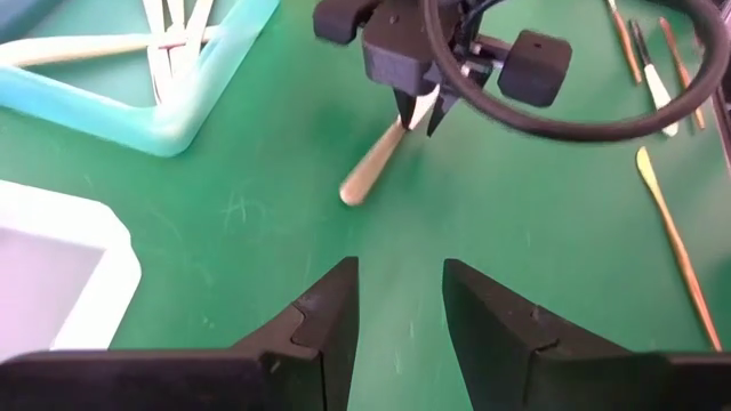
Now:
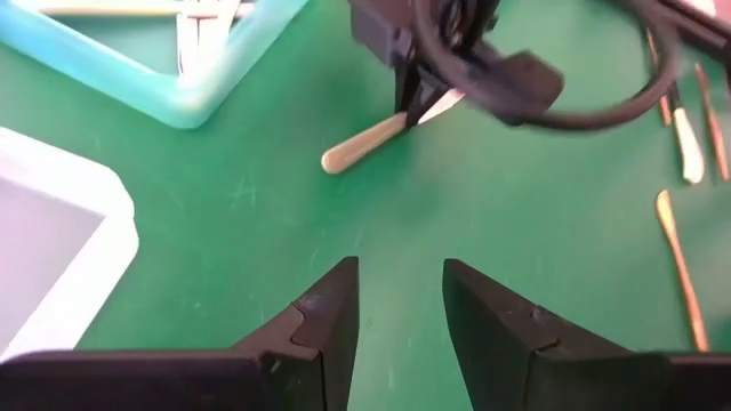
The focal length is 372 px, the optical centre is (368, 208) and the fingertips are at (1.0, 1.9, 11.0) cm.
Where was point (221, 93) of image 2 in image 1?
[199, 118]
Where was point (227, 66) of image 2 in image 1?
[201, 91]
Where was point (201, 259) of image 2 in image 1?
[202, 277]
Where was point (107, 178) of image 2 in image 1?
[103, 213]
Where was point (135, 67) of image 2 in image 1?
[113, 106]
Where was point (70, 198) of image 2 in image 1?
[70, 237]
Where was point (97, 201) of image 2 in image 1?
[96, 236]
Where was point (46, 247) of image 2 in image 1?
[53, 286]
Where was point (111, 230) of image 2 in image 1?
[112, 261]
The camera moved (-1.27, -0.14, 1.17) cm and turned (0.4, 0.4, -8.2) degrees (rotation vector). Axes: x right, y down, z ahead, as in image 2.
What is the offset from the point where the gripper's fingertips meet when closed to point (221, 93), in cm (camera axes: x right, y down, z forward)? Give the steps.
Match in image 1: (199, 118)
Lens distortion: small
With the camera's turn undone = (199, 118) rotated by (-0.4, -0.4, 8.2) degrees = (211, 97)
Parallax in x = 211 - 221 = -10 px
Pixels from centre = 211 - 368 = -157 px
Depth = (focal length × move right - pixels from centre × move ahead) / parallax = (372 × (-1.27) - (-157) × 1.17) / (-10) = (-472.44 - (-183.69)) / (-10) = -288.75 / (-10) = 28.9 cm
Right of the camera ≈ -11.6 cm
Down from the camera ≈ -9.1 cm
From the fingertips = (right, down, depth) - fingertips = (-11.6, -9.1, 28.9) - (1.0, 1.9, 11.0) = (-12.6, -11.0, 17.9) cm
Between the fingers? no
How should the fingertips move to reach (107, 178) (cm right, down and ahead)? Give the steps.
Match in image 1: (103, 213)
Lens distortion: small
With the camera's turn undone = (103, 213) rotated by (-0.4, -0.4, 8.2) degrees = (101, 177)
Parallax in x = 101 - 107 = -6 px, too small to triangulate
Depth ≈ 19.3 cm
Right of the camera ≈ -13.7 cm
Down from the camera ≈ -1.6 cm
From the fingertips = (right, down, depth) - fingertips = (-13.7, -1.6, 19.3) - (1.0, 1.9, 11.0) = (-14.7, -3.5, 8.3) cm
Between the fingers? no
